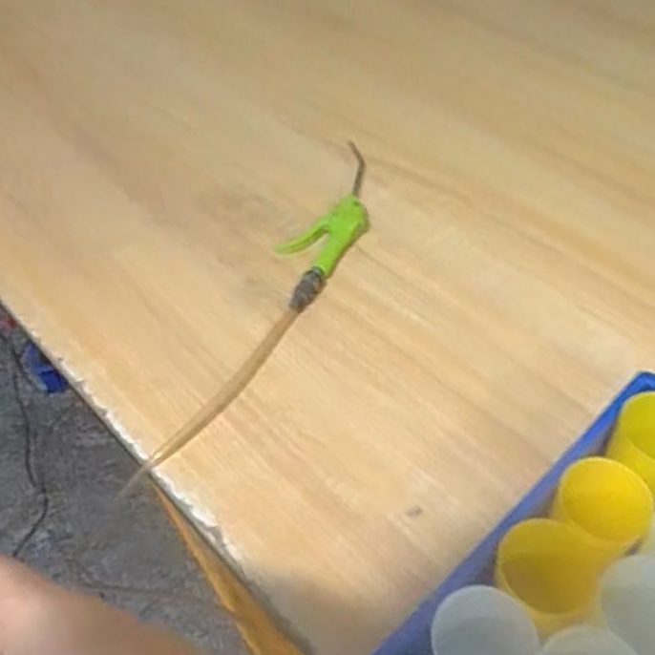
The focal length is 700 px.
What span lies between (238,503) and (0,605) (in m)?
0.373

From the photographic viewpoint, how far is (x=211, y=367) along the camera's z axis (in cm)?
70.0

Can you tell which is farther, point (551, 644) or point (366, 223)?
point (366, 223)

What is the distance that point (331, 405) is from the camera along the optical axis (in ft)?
2.208

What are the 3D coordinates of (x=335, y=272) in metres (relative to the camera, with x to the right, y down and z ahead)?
(0.009, -0.060, 0.761)

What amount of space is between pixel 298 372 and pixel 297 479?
112 mm

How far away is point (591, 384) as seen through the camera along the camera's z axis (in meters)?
0.680

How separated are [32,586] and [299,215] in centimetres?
64.5

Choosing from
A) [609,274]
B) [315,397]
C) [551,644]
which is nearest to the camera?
[551,644]

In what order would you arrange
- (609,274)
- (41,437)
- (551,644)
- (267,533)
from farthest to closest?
(41,437) → (609,274) → (267,533) → (551,644)

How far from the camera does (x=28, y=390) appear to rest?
1.543m

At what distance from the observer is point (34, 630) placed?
0.237m

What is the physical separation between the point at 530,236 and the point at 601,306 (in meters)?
0.115

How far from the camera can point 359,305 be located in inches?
29.15

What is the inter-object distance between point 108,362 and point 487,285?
402 millimetres

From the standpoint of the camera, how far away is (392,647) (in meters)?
0.433

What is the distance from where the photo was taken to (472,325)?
0.728m

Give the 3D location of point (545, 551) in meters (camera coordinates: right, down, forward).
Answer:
(0.145, 0.149, 0.467)

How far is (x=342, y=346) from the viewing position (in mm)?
716

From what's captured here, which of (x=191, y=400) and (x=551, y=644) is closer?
(x=551, y=644)

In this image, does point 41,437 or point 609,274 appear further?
point 41,437

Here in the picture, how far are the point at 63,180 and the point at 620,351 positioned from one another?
0.681 meters

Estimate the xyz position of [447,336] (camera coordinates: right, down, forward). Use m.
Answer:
(0.123, 0.009, 0.721)
